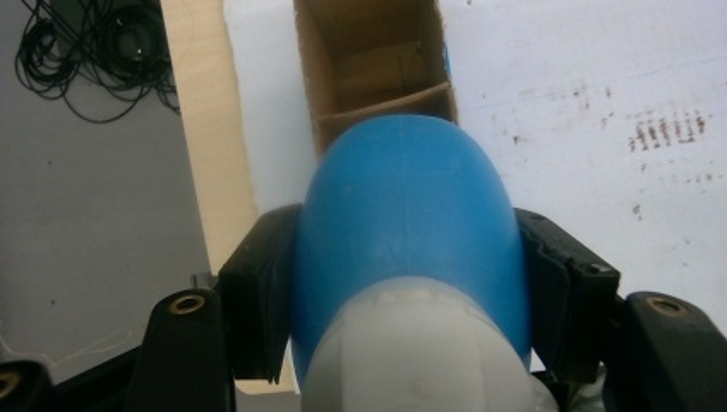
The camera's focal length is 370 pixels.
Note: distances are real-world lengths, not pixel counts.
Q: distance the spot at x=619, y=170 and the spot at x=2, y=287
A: approximately 183.1 cm
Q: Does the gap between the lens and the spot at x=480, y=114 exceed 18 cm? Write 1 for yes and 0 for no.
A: 1
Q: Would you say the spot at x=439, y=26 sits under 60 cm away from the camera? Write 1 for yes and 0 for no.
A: 1
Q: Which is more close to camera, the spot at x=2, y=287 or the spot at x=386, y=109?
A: the spot at x=386, y=109
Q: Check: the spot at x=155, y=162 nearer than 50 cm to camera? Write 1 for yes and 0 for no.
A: 0
